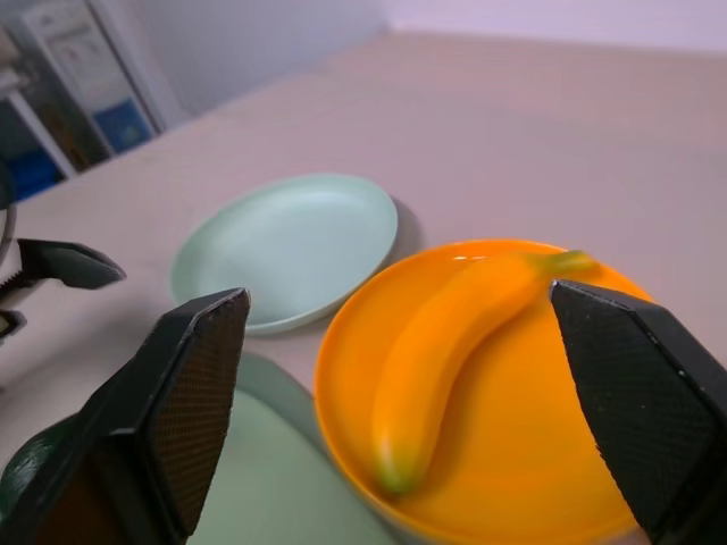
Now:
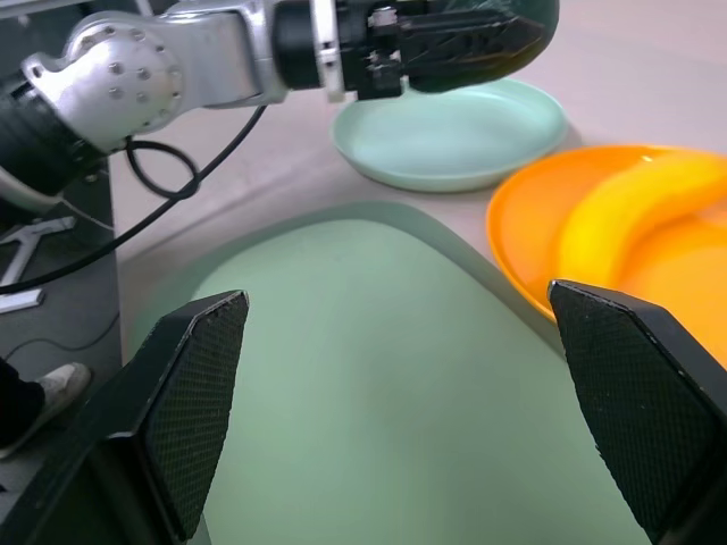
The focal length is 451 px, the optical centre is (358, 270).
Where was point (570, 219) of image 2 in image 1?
[386, 369]
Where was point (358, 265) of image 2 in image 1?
hidden
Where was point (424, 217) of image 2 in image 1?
[260, 371]
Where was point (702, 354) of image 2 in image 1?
on the gripper
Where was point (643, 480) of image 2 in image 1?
on the gripper
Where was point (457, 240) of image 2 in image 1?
[291, 396]
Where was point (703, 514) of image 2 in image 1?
on the gripper
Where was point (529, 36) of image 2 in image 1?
moved
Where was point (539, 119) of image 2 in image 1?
[377, 220]
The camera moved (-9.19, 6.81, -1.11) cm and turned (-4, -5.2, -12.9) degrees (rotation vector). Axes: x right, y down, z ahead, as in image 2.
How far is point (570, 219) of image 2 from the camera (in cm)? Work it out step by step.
Same point in image 1: (386, 369)
Lens distortion: small
Without the rotation = (386, 369) rotated by (4, 5.2, 12.9) degrees = (407, 346)
Disparity in x = 407 - 570 = -163 px
Pixels from centre = 407 - 358 = 49 px
Depth = (focal length * move right - pixels from centre * move ahead) / disparity = (451 * (-9.19) - 49 * (-1.11)) / (-163) = (-4144.69 - (-54.39)) / (-163) = -4090.3 / (-163) = 25.1 cm
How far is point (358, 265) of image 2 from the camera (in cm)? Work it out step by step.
Same point in image 1: hidden, so can't triangulate
Estimated depth: about 28.0 cm
